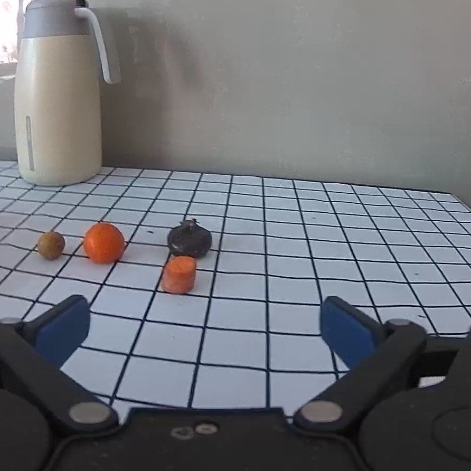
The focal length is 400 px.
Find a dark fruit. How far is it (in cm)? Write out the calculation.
Location: (191, 240)
Edge pixels: (168, 234), (211, 241)
Apparent size = √((211 - 168)² + (241 - 234)²) = 44 px
Real size ≈ 4.3 cm
Depth = focal length · real size / apparent size = 400 · 4.3 / 44 = 39.1 cm
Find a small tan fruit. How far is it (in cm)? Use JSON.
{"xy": [50, 245], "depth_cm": 36.4}
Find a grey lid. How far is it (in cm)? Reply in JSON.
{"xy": [47, 16], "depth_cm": 47.1}
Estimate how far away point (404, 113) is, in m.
0.59
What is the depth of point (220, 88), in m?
0.62
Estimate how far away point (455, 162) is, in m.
0.60
